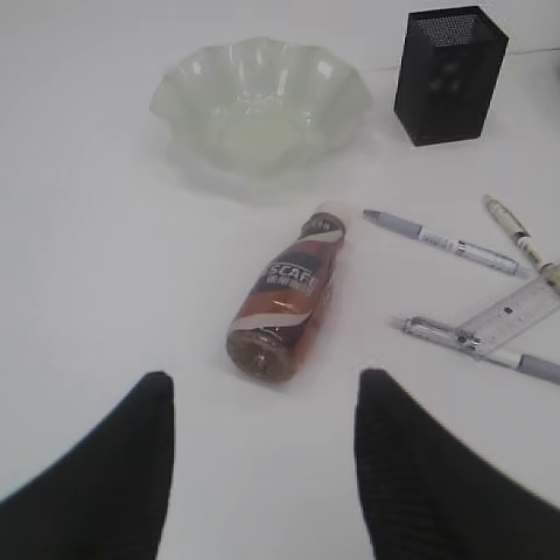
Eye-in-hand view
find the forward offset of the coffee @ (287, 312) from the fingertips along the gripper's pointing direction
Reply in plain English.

The gripper's remaining advance to be level with the coffee @ (287, 312) is 255mm.

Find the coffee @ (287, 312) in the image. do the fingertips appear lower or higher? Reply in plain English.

In the image, the fingertips appear lower than the coffee @ (287, 312).

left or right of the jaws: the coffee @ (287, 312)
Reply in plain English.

The coffee @ (287, 312) is positioned to the gripper's right.

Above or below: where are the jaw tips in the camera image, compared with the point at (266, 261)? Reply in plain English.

The jaw tips appear below the point at (266, 261) in the camera image.

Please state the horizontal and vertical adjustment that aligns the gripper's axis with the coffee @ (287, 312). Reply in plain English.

The in-plane displacement from the gripper axis to the coffee @ (287, 312) amounts to 19mm right and 102mm down.

